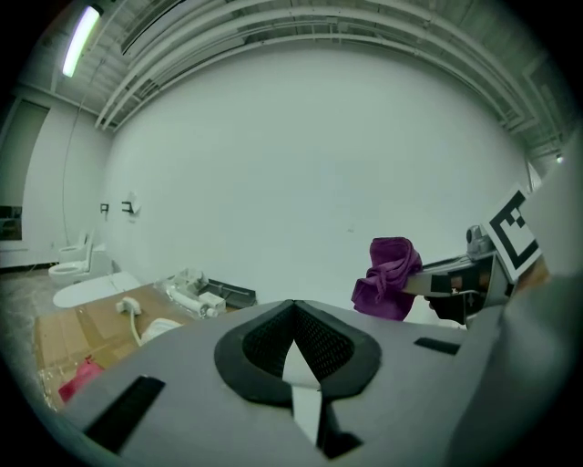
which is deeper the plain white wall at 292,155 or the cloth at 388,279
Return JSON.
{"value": "plain white wall"}
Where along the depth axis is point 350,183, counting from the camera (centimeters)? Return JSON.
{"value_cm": 59.7}
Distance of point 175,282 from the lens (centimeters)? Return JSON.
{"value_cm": 57.0}
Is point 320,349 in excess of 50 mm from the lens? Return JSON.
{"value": true}
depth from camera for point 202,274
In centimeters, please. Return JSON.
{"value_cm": 71.0}
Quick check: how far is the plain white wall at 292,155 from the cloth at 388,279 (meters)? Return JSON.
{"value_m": 0.677}
